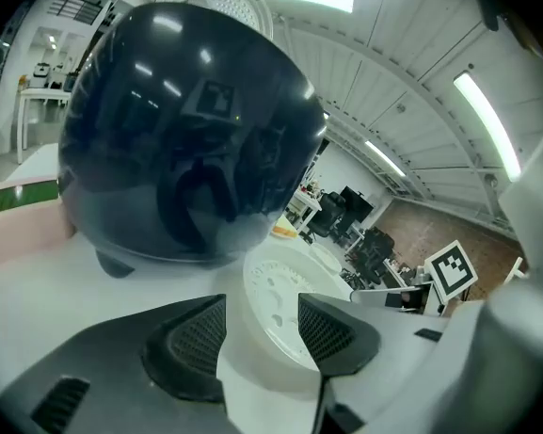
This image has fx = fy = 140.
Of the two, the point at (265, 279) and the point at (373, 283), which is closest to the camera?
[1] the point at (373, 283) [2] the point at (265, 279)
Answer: 2
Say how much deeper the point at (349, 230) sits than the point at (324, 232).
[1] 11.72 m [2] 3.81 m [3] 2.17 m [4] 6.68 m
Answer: 3
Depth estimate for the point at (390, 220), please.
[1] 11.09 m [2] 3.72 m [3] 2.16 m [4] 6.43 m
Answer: 2
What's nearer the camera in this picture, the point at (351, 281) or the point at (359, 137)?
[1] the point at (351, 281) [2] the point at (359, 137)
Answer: 1
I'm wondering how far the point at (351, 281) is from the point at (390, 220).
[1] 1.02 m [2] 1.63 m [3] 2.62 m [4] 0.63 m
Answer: 3
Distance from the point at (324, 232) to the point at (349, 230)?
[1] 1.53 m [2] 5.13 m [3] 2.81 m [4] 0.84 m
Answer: 3
